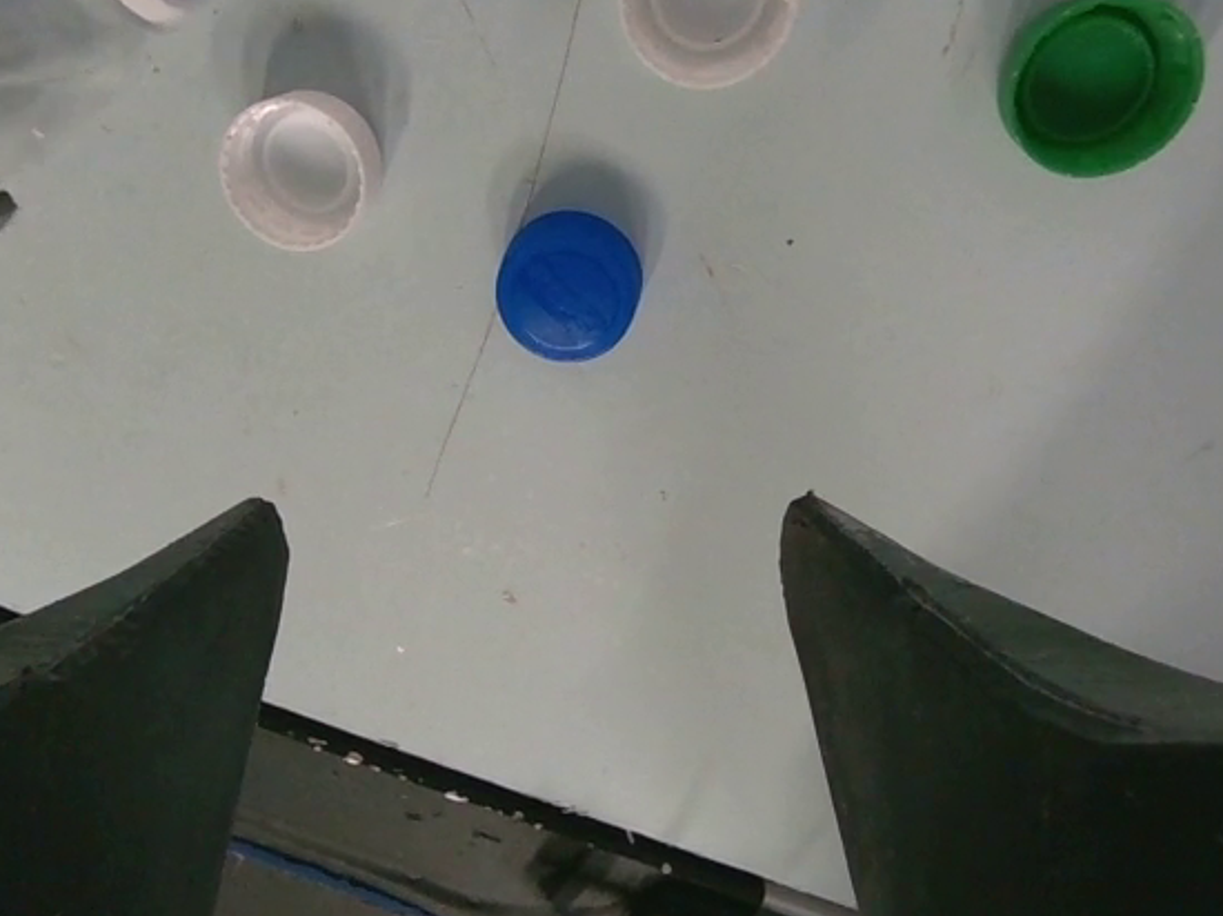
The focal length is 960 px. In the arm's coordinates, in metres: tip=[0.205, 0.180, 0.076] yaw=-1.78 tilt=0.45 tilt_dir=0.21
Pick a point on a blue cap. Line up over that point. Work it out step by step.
Blue cap: pixel (570, 285)
Spot straight below the gripper: (585, 361)
Error right in the picture ≈ -0.003 m
Error up in the picture ≈ 0.016 m
Picture right, in the arm's axes = (cos(yaw), sin(yaw)) = (cos(-1.78), sin(-1.78)) = (-0.208, -0.978)
Picture up, in the arm's axes = (-sin(yaw), cos(yaw)) = (0.978, -0.208)
Move = error right × picture right + error up × picture up = -0.003 × (-0.208, -0.978) + 0.016 × (0.978, -0.208) = (0.016, 0.000) m
Goal = tip + move = (0.205, 0.180) + (0.016, 0.000) = (0.221, 0.180) m
Length of the move = √(0.016² + 0.000²) = 0.016 m
Lined up to begin with (within 0.02 m)? 0.016 < 0.02, so yes
